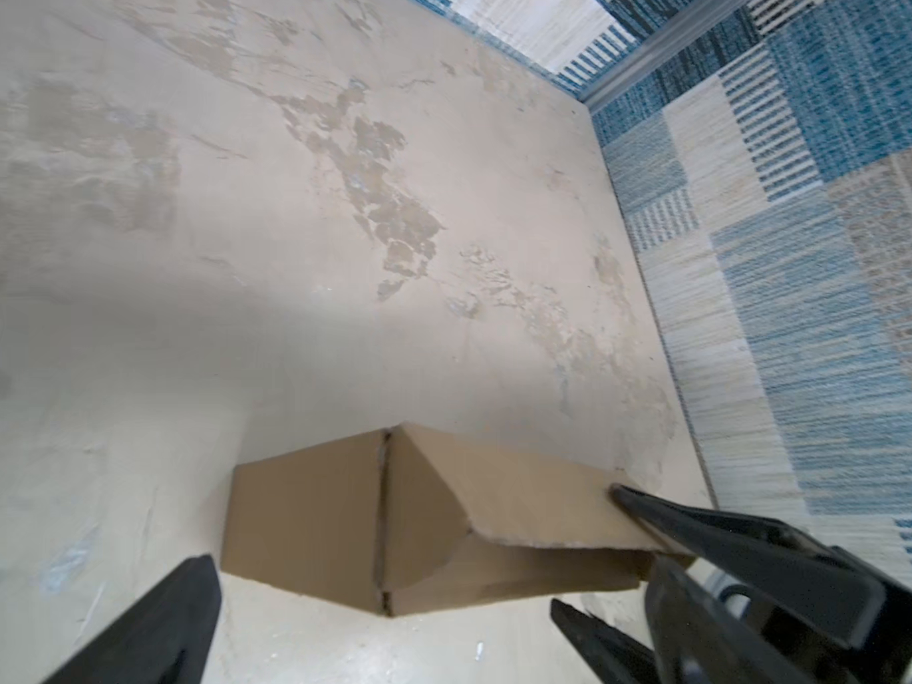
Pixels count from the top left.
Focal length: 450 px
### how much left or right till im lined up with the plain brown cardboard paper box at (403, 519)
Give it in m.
Left: 0.006 m

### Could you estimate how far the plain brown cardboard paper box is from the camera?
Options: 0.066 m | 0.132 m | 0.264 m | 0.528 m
0.132 m

